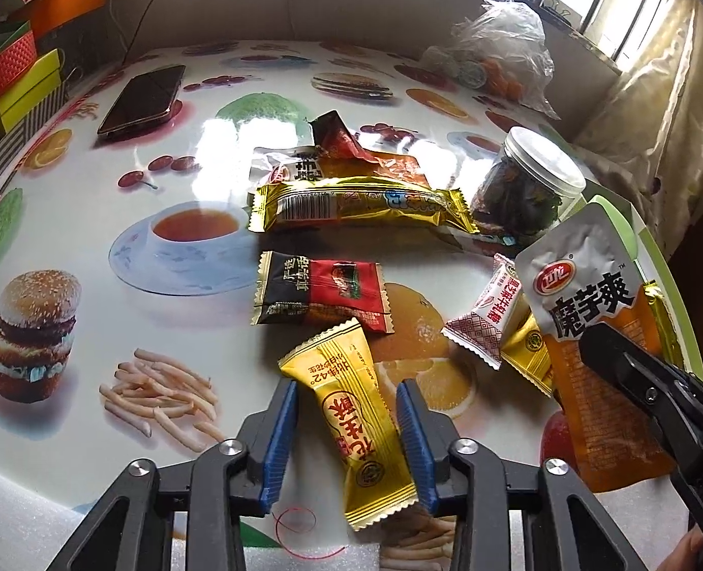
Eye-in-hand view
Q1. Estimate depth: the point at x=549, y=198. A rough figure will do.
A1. 7 in.

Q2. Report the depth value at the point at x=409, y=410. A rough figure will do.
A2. 4 in.

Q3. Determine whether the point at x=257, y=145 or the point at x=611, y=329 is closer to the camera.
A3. The point at x=611, y=329.

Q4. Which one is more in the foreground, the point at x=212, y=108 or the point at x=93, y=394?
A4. The point at x=93, y=394.

